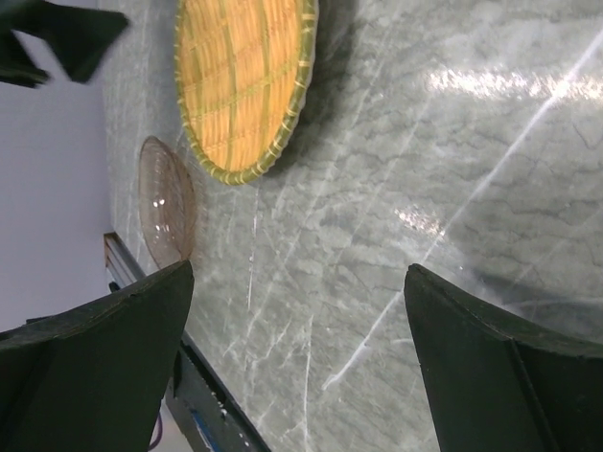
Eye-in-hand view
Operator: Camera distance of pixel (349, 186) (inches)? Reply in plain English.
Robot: The z-distance from the camera to pixel (349, 186) is 8.0 in.
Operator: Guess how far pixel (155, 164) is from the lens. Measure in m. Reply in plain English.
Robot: The camera sees pixel (155, 164) at a depth of 0.439 m.
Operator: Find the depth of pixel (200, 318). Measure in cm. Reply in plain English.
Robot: The camera is separated from pixel (200, 318) by 40.2 cm.
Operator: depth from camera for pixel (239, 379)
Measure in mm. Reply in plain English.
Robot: Pixel (239, 379) lies at roughly 346 mm from the camera.
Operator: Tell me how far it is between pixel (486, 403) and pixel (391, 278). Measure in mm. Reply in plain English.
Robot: Measured in 3D, the distance from pixel (486, 403) to pixel (391, 278) is 111 mm.
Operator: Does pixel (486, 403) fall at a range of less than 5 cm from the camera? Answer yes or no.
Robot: No
